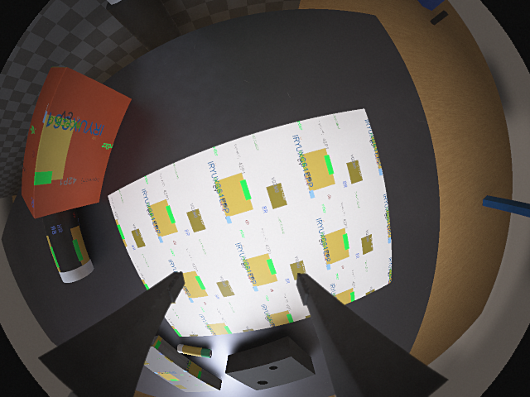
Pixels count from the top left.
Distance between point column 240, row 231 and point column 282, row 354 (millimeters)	160
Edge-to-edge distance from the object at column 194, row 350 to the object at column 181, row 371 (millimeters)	17
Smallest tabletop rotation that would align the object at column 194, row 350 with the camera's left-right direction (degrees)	1
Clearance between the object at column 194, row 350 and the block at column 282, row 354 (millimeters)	23
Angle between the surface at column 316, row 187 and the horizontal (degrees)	0
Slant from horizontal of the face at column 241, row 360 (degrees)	90
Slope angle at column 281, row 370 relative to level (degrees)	1
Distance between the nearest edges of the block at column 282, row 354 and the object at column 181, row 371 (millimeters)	74
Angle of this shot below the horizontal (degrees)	82
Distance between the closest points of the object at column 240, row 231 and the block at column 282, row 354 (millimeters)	26
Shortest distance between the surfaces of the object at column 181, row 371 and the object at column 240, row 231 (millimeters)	37
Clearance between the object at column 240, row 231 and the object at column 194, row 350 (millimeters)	17
